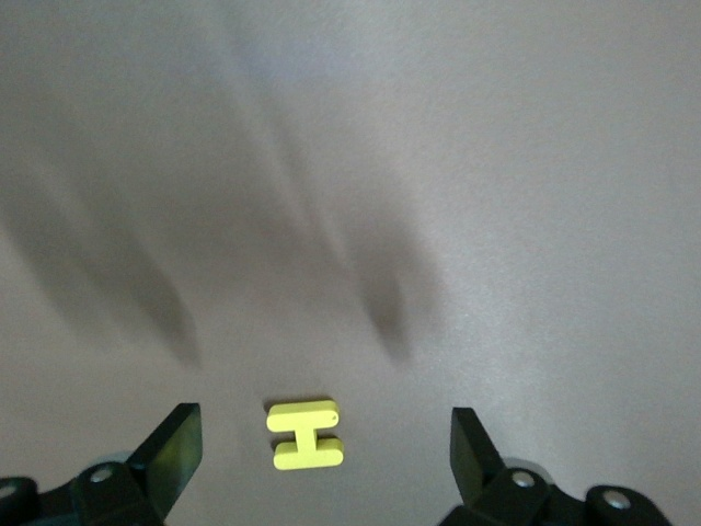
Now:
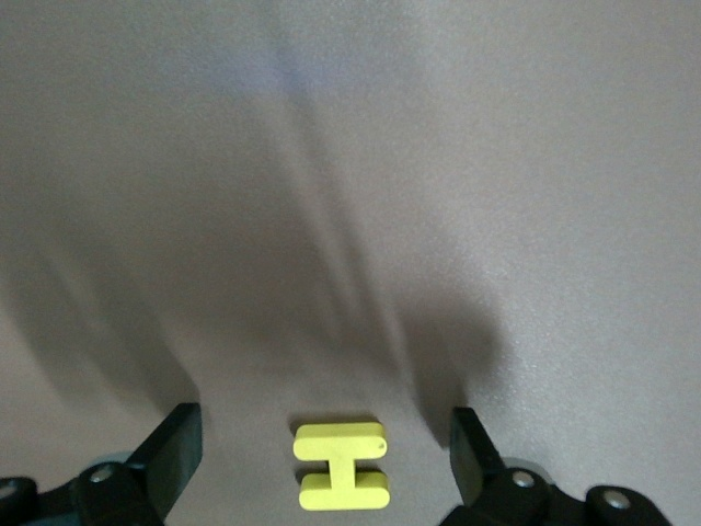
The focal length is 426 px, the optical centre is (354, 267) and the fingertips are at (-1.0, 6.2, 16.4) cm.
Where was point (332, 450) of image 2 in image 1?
[297, 423]
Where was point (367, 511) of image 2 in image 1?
[327, 468]
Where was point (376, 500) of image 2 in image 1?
[332, 459]
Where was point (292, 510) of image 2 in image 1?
[269, 471]
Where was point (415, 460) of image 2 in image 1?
[363, 427]
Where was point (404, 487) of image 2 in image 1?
[356, 448]
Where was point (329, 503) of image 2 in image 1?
[296, 463]
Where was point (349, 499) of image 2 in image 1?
[312, 459]
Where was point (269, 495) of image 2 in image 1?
[250, 460]
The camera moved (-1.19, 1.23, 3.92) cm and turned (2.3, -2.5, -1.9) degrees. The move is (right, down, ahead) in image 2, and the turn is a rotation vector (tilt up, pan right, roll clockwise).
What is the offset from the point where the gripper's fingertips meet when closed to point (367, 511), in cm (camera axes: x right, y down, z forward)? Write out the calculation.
Same point in image 1: (327, 468)
Lens distortion: small
Without the rotation = (327, 468) rotated by (-2.3, 2.5, 1.9) degrees = (338, 488)
Shift in x = 338 − 367 = -29 px
Pixels from centre = 338 − 354 = -16 px
Depth = (focal length × move right − pixels from centre × move ahead) / shift = (426 × (-1.19) − (-16) × 3.92) / (-29) = (-506.94 − (-62.72)) / (-29) = -444.22 / (-29) = 15.3 cm
Right of the camera = (x − centre x) × depth / focal length = (367 − 354) × 15.3 / 426 = 0.5 cm
Down from the camera = (y − centre y) × depth / focal length = (511 − 267) × 15.3 / 426 = 8.8 cm
Offset = (right, down, depth) − fingertips = (0.5, 8.8, 15.3) − (-1.0, 6.2, 16.4) = (1.5, 2.6, -1.1) cm
Between the fingers? no
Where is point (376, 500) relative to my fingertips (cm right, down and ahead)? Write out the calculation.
Same point in image 1: (332, 459)
Lens distortion: small
Without the rotation = (332, 459) rotated by (-2.3, 2.5, 1.9) degrees = (344, 479)
Shift in x = 344 − 376 = -32 px
Pixels from centre = 344 − 354 = -10 px
Depth = (focal length × move right − pixels from centre × move ahead) / shift = (426 × (-1.19) − (-10) × 3.92) / (-32) = (-506.94 − (-39.2)) / (-32) = -467.74 / (-32) = 14.6 cm
Right of the camera = (x − centre x) × depth / focal length = (376 − 354) × 14.6 / 426 = 0.8 cm
Down from the camera = (y − centre y) × depth / focal length = (500 − 267) × 14.6 / 426 = 8.0 cm
Offset = (right, down, depth) − fingertips = (0.8, 8.0, 14.6) − (-1.0, 6.2, 16.4) = (1.8, 1.8, -1.8) cm
Between the fingers? maybe
